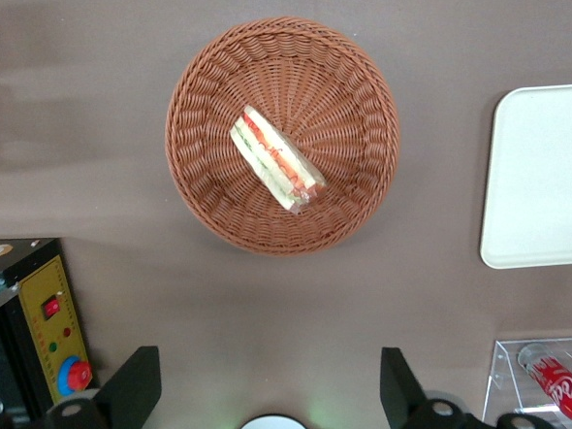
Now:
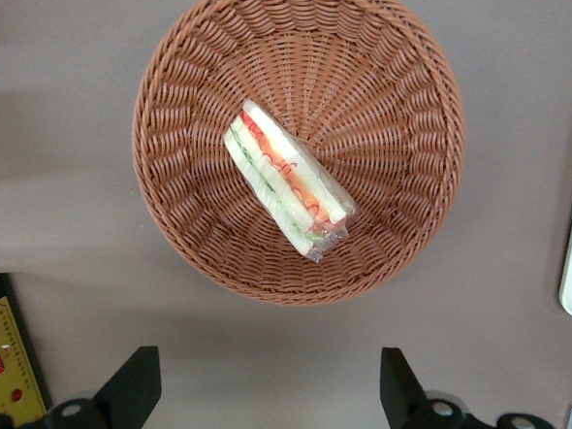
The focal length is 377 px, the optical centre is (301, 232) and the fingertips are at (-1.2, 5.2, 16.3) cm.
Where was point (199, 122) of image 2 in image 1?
[211, 121]
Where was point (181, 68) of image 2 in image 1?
[201, 83]
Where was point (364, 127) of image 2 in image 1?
[330, 125]
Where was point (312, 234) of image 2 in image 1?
[293, 195]
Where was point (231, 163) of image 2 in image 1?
[234, 151]
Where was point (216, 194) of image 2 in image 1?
[223, 174]
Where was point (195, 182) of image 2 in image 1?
[207, 165]
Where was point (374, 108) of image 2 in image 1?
[338, 111]
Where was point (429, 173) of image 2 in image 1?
[377, 157]
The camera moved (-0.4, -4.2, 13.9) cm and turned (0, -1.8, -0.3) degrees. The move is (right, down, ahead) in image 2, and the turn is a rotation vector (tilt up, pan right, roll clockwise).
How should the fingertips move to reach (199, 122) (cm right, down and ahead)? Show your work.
In image 1: (211, 121)
Lens distortion: small
Corrected for the turn = (211, 121) rotated by (0, 1.8, 0.3) degrees = (224, 121)
Parallax in x = 224 - 199 = 25 px
Pixels from centre = 224 - 301 = -77 px
Depth = (focal length · move right - pixels from centre · move ahead) / parallax = (377 · (-0.4) - (-77) · 13.9) / 25 = (-150.8 - (-1070.3)) / 25 = 919.5 / 25 = 36.8 cm
Right of the camera = (x - centre x) · depth / focal length = (199 - 301) · 36.8 / 377 = -10.0 cm
Down from the camera = (y - centre y) · depth / focal length = (122 - 232) · 36.8 / 377 = -10.7 cm
Offset = (right, down, depth) - fingertips = (-10.0, -10.7, 36.8) - (-1.2, 5.2, 16.3) = (-8.8, -15.9, 20.5) cm
Between the fingers? no
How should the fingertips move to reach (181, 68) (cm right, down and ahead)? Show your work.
In image 1: (201, 83)
Lens distortion: small
Corrected for the turn = (201, 83) rotated by (0, 1.8, 0.3) degrees = (214, 84)
Parallax in x = 214 - 181 = 33 px
Pixels from centre = 214 - 301 = -87 px
Depth = (focal length · move right - pixels from centre · move ahead) / parallax = (377 · (-0.4) - (-87) · 13.9) / 33 = (-150.8 - (-1209.3)) / 33 = 1058.5 / 33 = 32.1 cm
Right of the camera = (x - centre x) · depth / focal length = (181 - 301) · 32.1 / 377 = -10.2 cm
Down from the camera = (y - centre y) · depth / focal length = (68 - 232) · 32.1 / 377 = -14.0 cm
Offset = (right, down, depth) - fingertips = (-10.2, -14.0, 32.1) - (-1.2, 5.2, 16.3) = (-9.0, -19.2, 15.8) cm
Between the fingers? no
